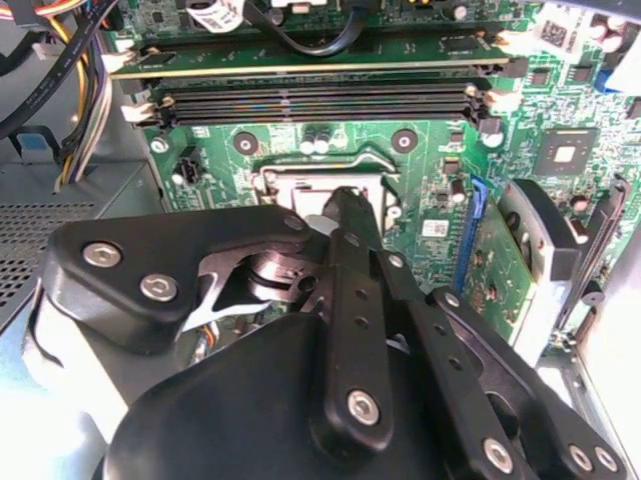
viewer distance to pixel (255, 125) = 7.2 inches.
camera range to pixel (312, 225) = 5.0 inches.
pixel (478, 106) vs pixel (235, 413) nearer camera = Pixel (235, 413).
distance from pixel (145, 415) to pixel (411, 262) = 7.5 inches.
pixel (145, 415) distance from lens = 2.1 inches.
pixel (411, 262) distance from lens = 9.0 inches.
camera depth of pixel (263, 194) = 8.0 inches.
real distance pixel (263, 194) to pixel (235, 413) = 6.0 inches.
